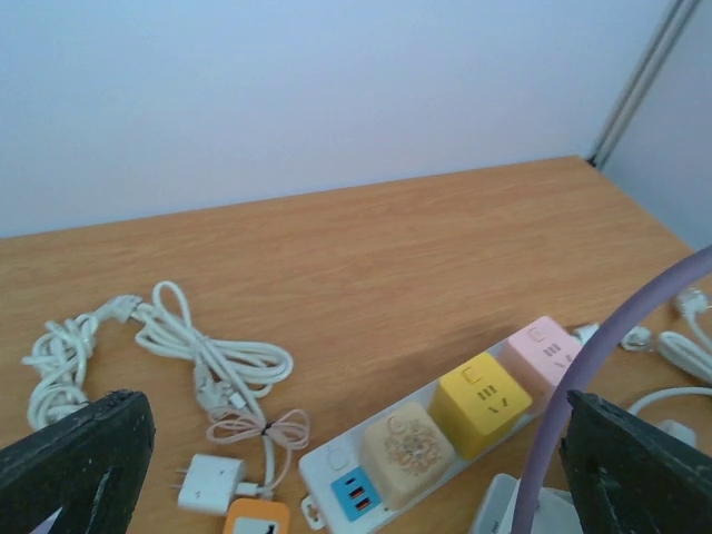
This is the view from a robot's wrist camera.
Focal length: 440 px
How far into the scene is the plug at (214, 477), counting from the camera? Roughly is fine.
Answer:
0.36 meters
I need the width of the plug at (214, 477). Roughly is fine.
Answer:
0.04 meters
